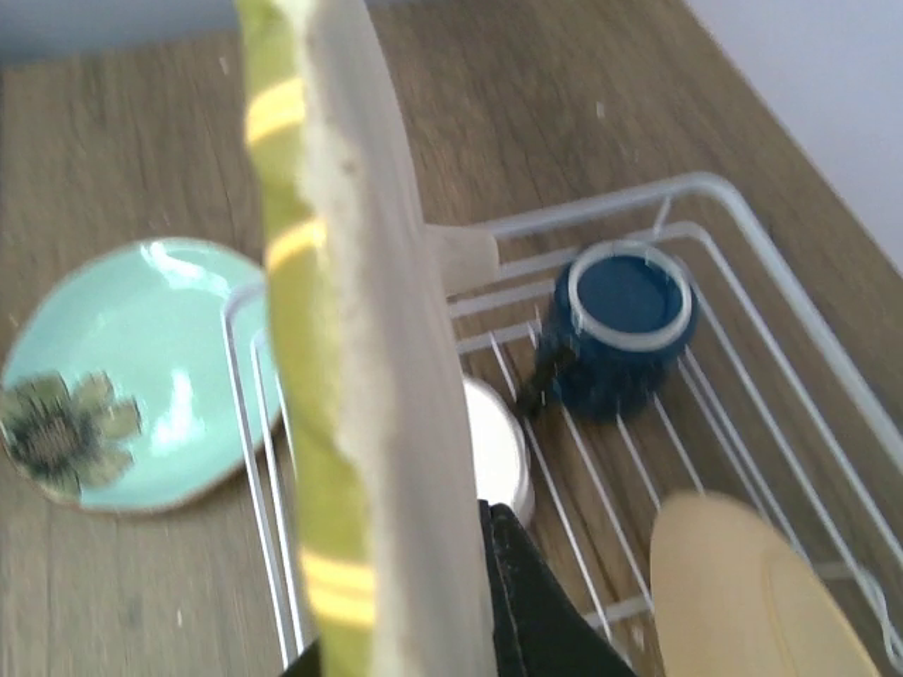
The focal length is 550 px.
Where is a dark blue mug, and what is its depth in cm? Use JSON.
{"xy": [618, 320], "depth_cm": 30.7}
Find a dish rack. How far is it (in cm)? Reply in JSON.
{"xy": [725, 416], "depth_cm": 38.9}
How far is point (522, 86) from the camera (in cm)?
53.5
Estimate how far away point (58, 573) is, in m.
0.333
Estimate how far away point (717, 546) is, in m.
0.235
